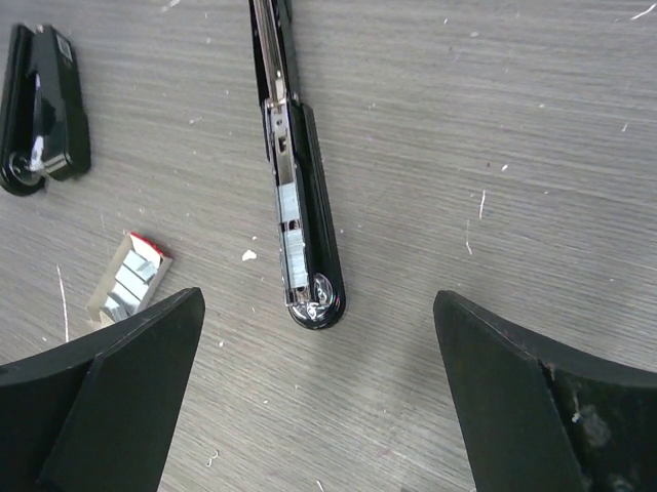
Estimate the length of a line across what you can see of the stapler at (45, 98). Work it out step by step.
True size: about 14.1 cm
Edge pixels: (45, 25), (45, 183)
Size in pixels = 183 - 25 = 158 px
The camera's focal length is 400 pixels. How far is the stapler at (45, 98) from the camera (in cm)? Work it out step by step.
Depth = focal length * true size / size in pixels = 400 * 14.1 / 158 = 35.7 cm
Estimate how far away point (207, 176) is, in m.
0.30
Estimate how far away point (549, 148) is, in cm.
22.7
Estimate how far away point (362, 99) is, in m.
0.27
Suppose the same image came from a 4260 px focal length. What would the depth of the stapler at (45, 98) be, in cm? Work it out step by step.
Depth = focal length * true size / size in pixels = 4260 * 14.1 / 158 = 380.2 cm
